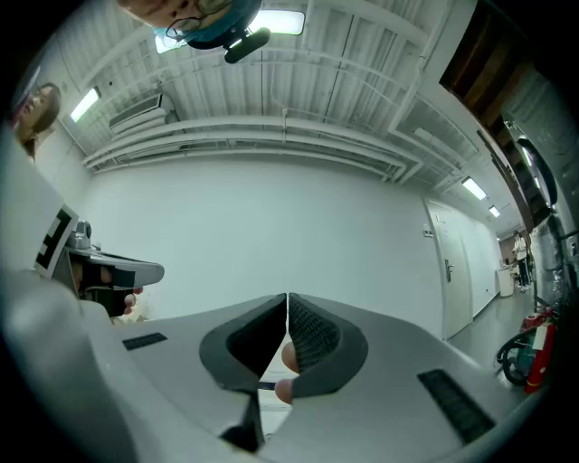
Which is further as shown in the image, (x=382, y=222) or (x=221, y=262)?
(x=382, y=222)

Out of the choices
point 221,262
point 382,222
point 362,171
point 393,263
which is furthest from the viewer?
point 362,171

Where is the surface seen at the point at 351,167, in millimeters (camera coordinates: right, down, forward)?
(833, -802, 1632)

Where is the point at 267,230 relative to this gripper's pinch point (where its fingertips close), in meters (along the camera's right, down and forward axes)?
(-0.180, -0.035, 1.071)

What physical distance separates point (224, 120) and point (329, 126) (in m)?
1.03

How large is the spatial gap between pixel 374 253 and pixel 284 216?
941mm

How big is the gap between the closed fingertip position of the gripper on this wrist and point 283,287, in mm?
978

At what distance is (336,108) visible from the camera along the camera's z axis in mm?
1163

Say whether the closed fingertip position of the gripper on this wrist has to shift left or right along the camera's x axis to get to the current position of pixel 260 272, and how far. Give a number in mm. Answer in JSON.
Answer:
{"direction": "left", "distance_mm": 217}

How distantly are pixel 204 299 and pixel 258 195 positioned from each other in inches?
40.85

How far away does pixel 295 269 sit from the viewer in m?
1.06

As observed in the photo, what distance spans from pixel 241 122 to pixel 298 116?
2.098 ft

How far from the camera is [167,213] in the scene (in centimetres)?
114.7

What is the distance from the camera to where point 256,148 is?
54.43 inches

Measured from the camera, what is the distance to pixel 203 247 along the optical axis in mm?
1059

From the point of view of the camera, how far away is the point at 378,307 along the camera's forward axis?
97.6cm

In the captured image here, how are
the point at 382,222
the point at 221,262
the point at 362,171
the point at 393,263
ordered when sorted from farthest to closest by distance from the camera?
the point at 362,171 → the point at 382,222 → the point at 393,263 → the point at 221,262

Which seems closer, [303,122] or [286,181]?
[303,122]

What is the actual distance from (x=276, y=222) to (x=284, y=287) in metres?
0.56

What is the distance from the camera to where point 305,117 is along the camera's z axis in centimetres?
128.1

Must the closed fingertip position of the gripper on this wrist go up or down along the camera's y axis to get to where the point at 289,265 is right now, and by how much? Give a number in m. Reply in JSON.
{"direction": "down", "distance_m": 0.247}

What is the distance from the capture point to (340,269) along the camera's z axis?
1.09 metres

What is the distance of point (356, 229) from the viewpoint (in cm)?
126.2

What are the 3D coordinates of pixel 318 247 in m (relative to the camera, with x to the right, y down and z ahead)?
(0.261, 0.167, 1.155)

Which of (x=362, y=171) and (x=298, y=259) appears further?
(x=362, y=171)

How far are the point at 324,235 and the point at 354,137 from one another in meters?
1.04

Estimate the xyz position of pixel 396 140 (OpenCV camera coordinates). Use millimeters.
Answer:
(1356, -1101, 1269)
